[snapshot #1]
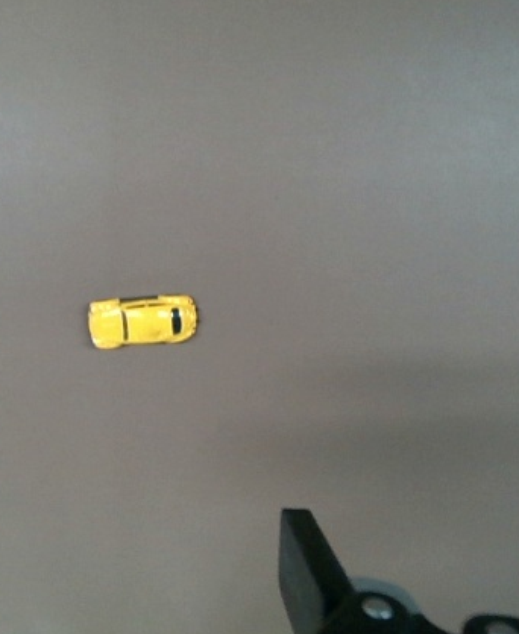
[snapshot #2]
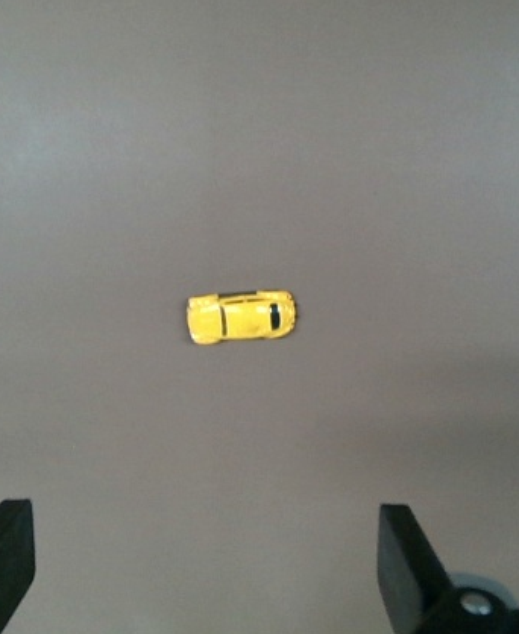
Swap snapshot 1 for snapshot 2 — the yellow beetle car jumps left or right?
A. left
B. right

B

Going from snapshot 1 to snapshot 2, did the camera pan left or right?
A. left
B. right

A

